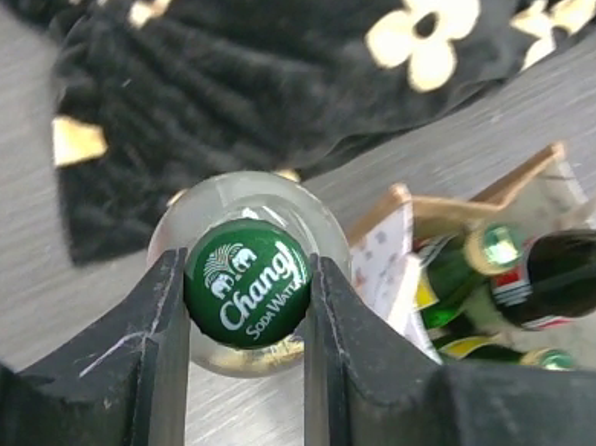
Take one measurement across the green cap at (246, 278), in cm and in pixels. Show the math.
Real size ≈ 2.8 cm
Edge pixels: (246, 219), (246, 349)
Size in the image = 349 - 219 = 130 px
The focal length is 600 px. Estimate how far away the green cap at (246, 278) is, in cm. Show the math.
Distance from the camera = focal length · real size / size in the image = 600 · 2.8 / 130 = 12.9 cm
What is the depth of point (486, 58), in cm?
51.1
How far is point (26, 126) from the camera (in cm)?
51.5
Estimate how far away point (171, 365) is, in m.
0.079
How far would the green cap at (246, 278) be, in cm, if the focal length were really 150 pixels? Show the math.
Distance from the camera = focal length · real size / size in the image = 150 · 2.8 / 130 = 3.2 cm
